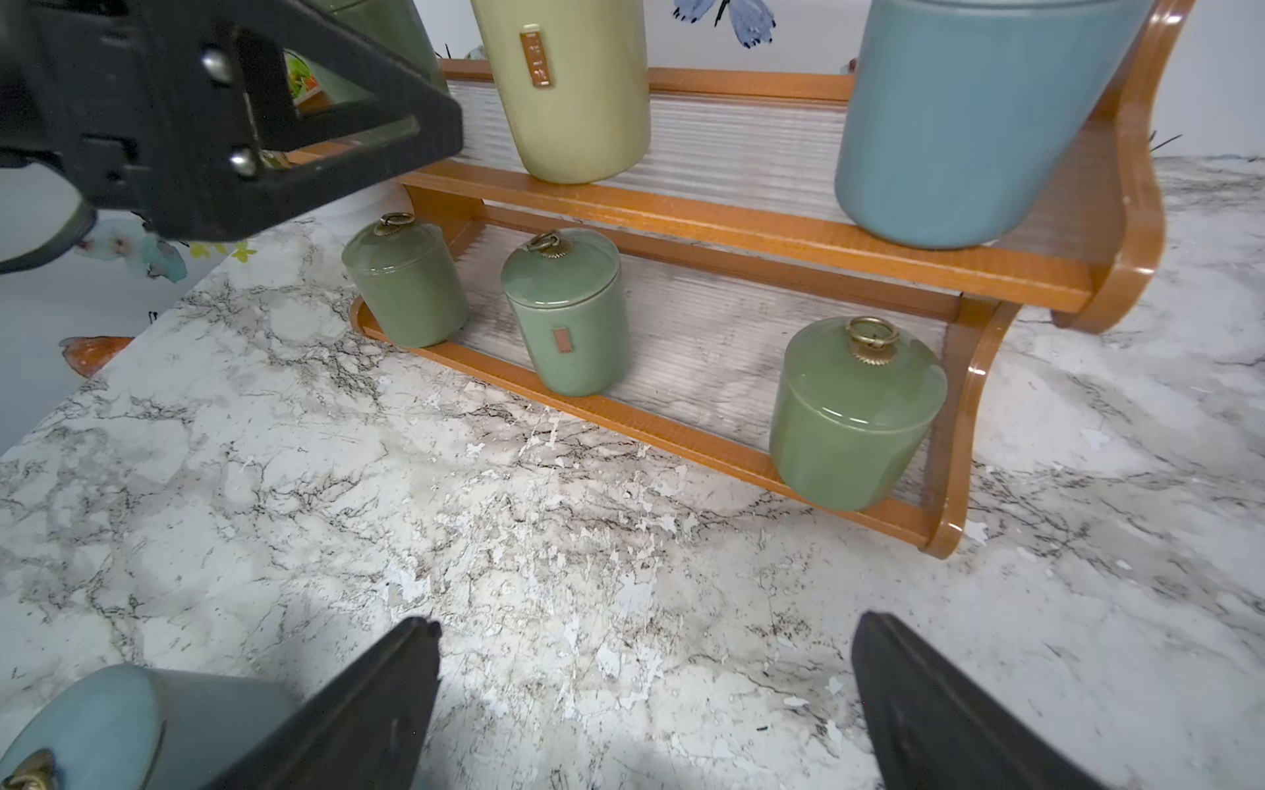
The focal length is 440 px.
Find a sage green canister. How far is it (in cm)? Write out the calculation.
Location: (863, 388)
Opposite edges: (797, 493), (893, 326)
Size in pixels = sqrt((893 - 797)^2 + (493 - 326)^2) = 193 px
Real size: about 9.6 cm
Distance = focal length * real size / size in pixels = 440 * 9.6 / 193 = 21.9 cm
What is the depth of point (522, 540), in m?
0.302
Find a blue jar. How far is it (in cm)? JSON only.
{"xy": [982, 78], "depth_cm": 13.2}
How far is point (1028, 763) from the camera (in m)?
0.057
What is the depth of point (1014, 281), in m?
0.163
